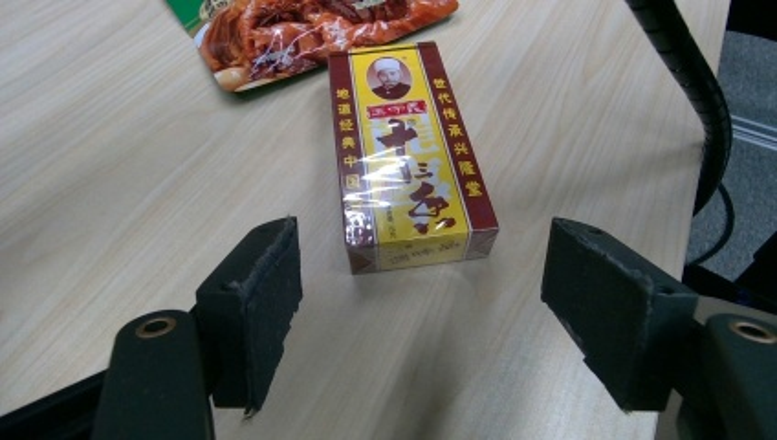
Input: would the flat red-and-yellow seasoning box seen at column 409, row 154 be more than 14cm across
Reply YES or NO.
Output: NO
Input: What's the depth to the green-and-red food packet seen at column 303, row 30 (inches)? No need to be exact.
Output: Around 10in
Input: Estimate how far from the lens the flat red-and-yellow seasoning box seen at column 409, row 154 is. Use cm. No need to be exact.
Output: Around 17cm
